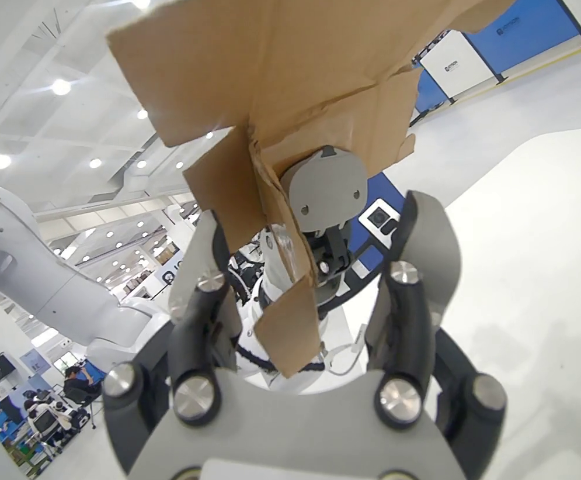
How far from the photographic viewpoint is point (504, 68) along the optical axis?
3562 mm

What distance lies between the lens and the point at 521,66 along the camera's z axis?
3478mm

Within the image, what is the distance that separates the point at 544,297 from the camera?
32.3 centimetres

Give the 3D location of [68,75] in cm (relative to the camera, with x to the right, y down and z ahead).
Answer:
(-344.9, -251.9, 390.0)

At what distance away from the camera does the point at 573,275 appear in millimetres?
315

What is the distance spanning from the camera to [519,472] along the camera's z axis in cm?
22.7

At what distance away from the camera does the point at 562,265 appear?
333 millimetres

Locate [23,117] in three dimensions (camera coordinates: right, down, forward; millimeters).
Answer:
(-4098, -1840, 3874)

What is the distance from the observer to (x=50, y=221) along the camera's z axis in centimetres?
488.5

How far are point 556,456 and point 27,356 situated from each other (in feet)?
18.20

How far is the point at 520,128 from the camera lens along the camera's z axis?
7.433 feet

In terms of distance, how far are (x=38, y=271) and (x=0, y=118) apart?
17.486ft

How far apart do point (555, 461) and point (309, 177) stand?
0.29m

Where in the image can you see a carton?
(322, 42)

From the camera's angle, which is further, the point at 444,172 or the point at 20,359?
the point at 20,359

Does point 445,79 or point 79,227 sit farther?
point 79,227

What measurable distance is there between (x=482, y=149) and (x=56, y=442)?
6.01 m

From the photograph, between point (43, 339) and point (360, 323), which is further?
point (43, 339)
